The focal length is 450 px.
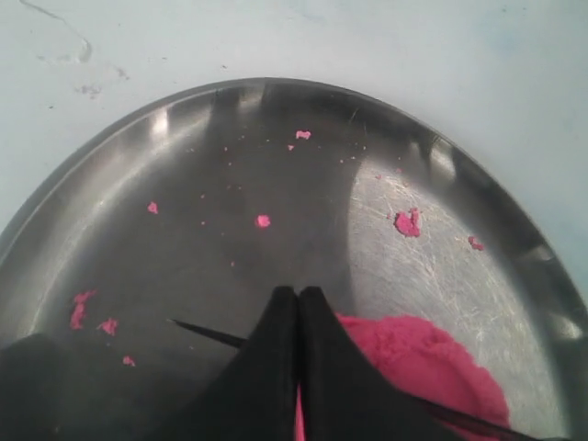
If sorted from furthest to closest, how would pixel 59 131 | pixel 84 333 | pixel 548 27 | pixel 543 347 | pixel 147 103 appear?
pixel 548 27 > pixel 543 347 > pixel 147 103 > pixel 59 131 > pixel 84 333

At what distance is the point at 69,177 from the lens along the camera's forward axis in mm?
141

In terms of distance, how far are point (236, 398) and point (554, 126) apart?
0.34 meters

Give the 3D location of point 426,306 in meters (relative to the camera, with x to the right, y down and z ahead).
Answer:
(0.059, 0.047, 0.199)

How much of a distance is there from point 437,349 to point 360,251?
58 mm

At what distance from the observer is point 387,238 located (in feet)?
0.68

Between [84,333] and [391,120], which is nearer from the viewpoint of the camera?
[84,333]

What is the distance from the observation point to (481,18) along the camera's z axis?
363 mm

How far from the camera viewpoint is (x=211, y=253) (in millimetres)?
164

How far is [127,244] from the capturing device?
0.15 meters

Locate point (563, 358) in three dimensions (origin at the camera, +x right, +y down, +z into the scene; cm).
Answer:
(12.9, 7.6, 21.7)

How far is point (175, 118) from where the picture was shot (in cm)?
17.2

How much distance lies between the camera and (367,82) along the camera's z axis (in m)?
0.25

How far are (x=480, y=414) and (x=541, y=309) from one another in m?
0.11

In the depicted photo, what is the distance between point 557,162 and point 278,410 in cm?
31.4

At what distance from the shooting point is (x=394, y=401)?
6.9 centimetres

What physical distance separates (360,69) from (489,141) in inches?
3.82

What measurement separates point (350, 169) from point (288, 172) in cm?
3.4

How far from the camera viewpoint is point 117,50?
0.607ft

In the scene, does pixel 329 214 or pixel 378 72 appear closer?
pixel 329 214

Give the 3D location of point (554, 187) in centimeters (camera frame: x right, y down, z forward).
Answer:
(17.0, -0.8, 29.6)

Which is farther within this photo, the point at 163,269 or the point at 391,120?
the point at 391,120

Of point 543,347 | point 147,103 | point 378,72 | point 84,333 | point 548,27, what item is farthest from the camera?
point 548,27
